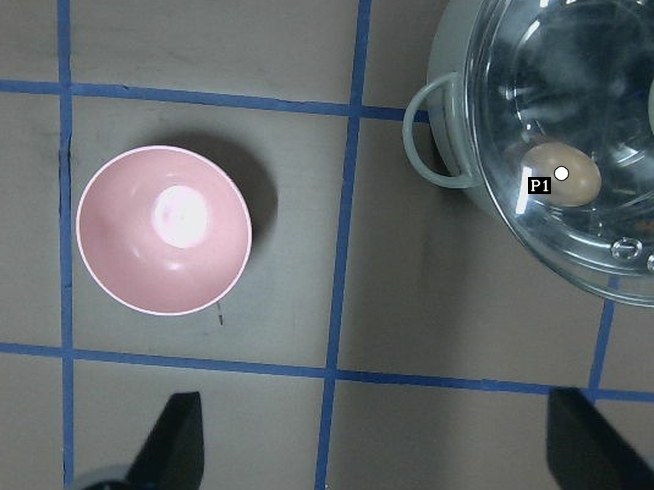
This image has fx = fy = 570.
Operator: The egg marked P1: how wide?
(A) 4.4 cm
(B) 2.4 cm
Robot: (A) 4.4 cm
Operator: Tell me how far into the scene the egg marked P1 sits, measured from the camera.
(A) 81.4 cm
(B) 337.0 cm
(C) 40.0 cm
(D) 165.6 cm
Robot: (C) 40.0 cm
